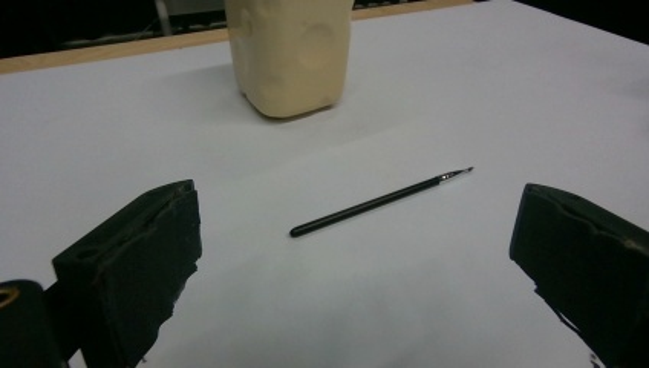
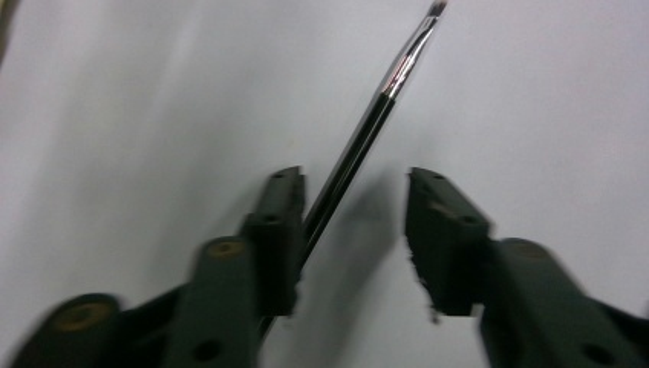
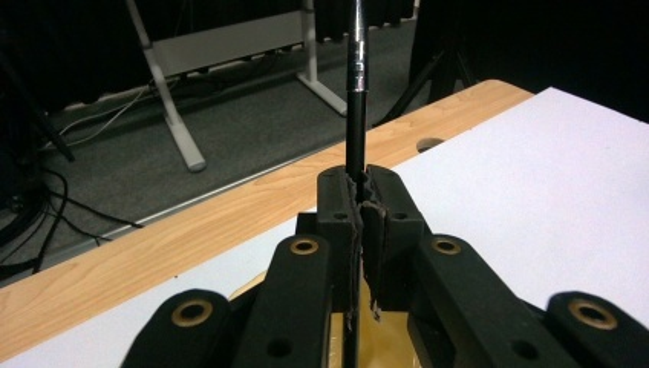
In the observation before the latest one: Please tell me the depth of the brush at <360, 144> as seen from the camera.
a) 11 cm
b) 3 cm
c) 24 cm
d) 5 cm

a

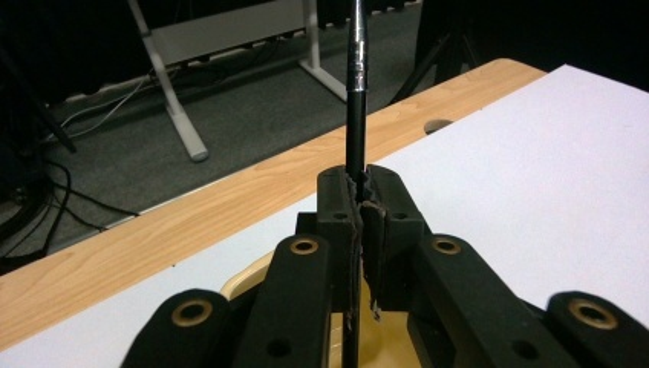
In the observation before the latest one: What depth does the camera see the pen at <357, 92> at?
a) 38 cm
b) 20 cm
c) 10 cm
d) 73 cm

c

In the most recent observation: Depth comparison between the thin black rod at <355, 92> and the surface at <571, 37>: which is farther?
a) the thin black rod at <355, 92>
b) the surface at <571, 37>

b

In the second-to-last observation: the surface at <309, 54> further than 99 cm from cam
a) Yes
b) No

a

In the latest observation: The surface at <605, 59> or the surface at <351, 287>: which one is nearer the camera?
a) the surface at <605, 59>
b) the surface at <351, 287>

b

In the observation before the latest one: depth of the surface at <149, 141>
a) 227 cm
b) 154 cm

b

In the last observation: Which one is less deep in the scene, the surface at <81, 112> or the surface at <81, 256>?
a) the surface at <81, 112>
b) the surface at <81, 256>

b

